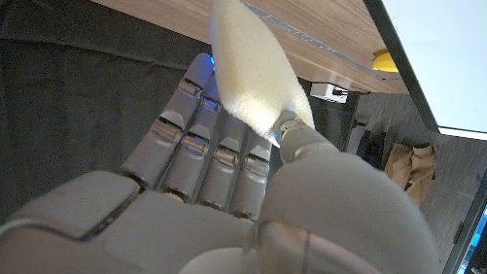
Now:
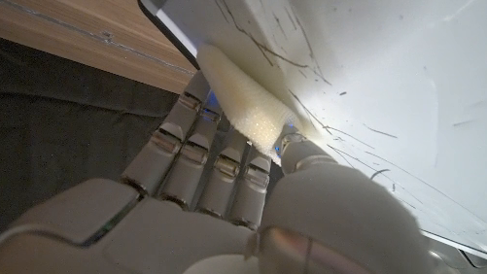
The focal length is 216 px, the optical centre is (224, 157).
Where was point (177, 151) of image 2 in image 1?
moved
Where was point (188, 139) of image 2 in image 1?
moved
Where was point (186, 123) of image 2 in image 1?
moved
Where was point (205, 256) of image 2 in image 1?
moved
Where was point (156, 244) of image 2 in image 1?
moved
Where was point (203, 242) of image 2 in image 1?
moved
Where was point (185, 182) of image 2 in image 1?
moved
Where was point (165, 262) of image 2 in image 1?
moved
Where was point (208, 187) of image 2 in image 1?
moved
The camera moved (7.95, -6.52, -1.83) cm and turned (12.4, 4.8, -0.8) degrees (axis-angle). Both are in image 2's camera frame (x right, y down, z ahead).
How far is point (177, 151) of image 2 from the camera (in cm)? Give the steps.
In image 1: it moved, so can't triangulate
Depth by eye ≈ 10.5 cm
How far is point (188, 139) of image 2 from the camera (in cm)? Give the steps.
In image 1: it moved, so can't triangulate
Depth by eye ≈ 11.1 cm
